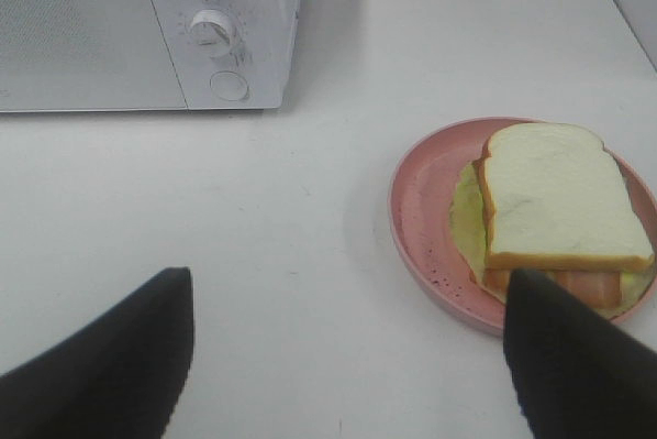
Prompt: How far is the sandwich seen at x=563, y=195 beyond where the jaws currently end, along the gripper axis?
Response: 10.5 in

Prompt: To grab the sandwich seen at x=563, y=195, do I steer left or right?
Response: right

